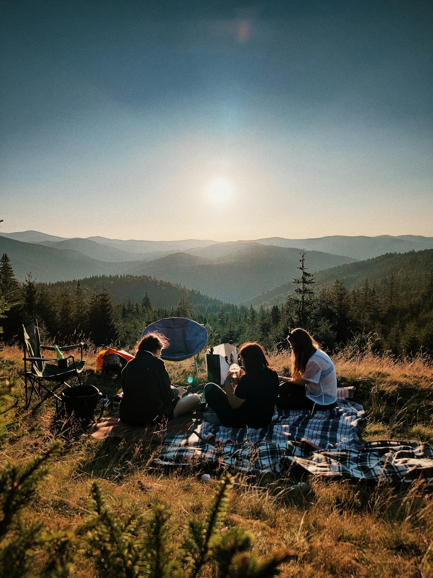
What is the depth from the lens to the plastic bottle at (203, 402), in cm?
489.5
